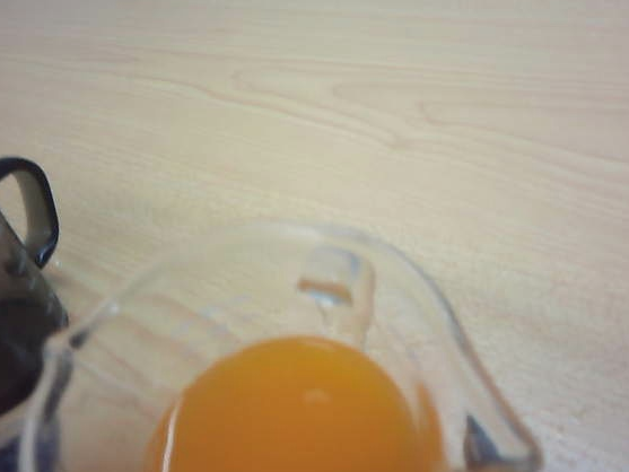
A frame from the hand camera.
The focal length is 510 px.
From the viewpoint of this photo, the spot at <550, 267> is 16 centimetres away.
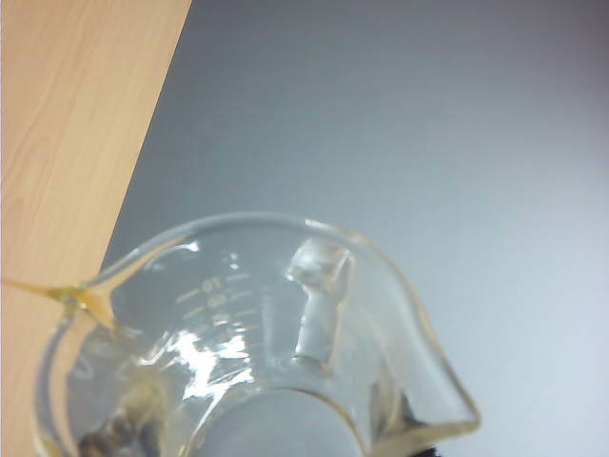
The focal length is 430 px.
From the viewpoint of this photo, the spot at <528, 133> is 65 centimetres away.
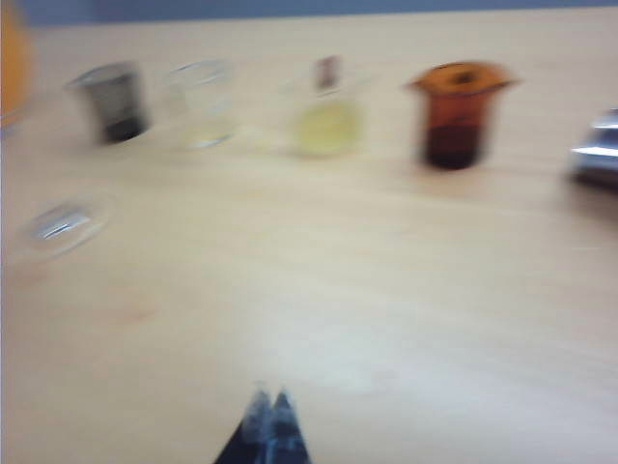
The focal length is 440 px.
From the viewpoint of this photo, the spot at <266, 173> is 38 centimetres away.
